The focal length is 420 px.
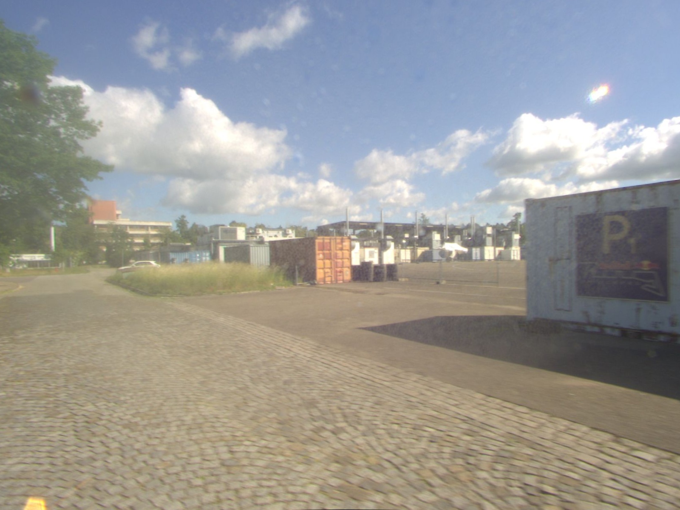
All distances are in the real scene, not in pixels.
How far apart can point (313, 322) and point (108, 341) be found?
4.15 metres

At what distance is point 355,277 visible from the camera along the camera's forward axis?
25016 millimetres

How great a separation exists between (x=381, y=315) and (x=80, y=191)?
26.9m

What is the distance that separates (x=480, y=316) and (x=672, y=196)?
4.57m

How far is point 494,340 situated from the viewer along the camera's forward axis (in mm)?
7371

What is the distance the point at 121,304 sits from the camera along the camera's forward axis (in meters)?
15.0

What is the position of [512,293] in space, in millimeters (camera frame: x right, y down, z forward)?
(6222, 1348, 14956)

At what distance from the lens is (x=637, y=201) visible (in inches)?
279

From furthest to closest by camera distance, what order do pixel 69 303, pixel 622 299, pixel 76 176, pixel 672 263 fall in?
pixel 76 176 > pixel 69 303 > pixel 622 299 > pixel 672 263

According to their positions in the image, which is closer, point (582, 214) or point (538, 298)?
point (582, 214)

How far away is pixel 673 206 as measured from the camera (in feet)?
21.8

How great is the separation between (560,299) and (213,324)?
758 cm

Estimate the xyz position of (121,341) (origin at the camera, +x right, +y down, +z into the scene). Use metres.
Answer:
(-4.00, 1.53, 7.67)

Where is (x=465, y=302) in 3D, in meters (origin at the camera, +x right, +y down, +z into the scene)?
(3.95, 1.44, 13.06)

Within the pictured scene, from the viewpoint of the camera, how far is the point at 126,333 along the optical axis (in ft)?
27.6

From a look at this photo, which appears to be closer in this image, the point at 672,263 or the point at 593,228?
the point at 672,263

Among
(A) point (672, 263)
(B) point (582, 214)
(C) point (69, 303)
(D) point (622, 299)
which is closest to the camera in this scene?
(A) point (672, 263)

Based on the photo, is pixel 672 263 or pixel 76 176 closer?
pixel 672 263

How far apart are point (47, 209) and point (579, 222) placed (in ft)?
119

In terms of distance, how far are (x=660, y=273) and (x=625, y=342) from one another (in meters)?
1.23

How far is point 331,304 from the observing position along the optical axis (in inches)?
515

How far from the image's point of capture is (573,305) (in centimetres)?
801

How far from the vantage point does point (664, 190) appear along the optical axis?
679cm
